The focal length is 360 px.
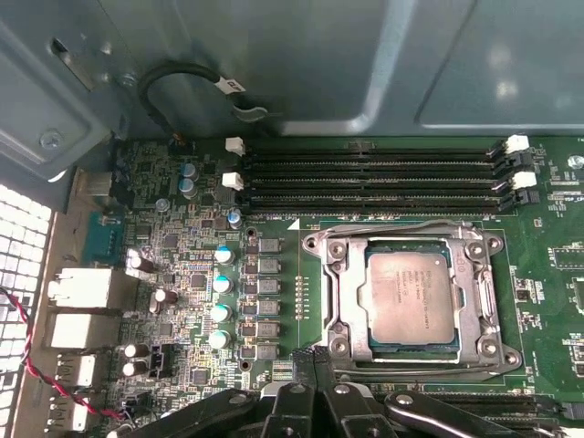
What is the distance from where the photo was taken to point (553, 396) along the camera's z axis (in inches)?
6.49

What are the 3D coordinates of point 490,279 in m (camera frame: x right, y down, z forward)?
(0.098, 0.028, 0.176)

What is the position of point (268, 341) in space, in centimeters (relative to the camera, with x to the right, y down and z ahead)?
(-1.0, 5.7, 17.4)

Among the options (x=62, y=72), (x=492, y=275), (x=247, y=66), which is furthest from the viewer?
(x=492, y=275)

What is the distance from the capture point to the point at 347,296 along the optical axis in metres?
0.18

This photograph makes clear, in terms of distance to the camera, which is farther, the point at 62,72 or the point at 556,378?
the point at 556,378

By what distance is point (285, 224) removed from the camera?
193 mm

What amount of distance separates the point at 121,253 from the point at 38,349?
0.06m

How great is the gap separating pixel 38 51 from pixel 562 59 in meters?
0.20

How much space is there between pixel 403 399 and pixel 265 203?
0.12 m

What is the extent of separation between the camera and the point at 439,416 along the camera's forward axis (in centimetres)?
9.8

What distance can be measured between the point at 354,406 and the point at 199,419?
0.04 m

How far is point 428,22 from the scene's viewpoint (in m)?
0.13

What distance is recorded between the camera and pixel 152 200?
7.90 inches

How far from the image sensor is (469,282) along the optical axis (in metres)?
0.17

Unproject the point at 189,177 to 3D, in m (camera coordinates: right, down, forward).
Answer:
(-0.055, -0.025, 0.198)

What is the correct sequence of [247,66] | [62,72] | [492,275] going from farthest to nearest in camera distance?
[492,275] > [247,66] > [62,72]

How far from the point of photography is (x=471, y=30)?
0.14 m

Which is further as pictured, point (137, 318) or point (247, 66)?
point (137, 318)

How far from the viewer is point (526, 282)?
18.0 cm

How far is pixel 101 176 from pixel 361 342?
15.0cm

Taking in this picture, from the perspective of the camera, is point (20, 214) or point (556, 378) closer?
point (20, 214)

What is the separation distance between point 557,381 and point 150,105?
22.9 cm
